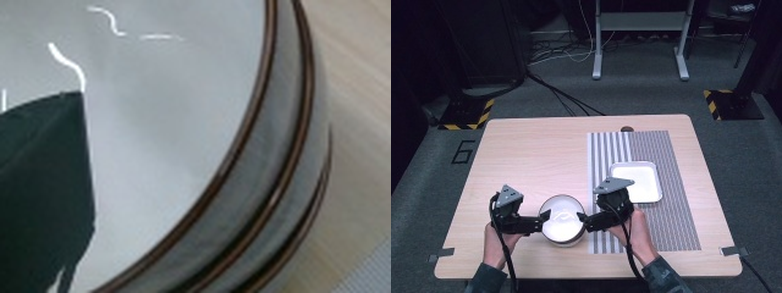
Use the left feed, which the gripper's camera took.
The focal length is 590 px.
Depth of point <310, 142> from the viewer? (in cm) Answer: 14.6 centimeters.
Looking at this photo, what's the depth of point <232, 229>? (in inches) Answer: 5.0 inches.
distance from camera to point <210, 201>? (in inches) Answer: 4.4 inches.
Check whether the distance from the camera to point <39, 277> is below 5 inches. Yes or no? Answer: Yes.
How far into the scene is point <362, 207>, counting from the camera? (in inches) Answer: 8.9 inches.
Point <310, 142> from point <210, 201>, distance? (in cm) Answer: 4.5 centimeters.
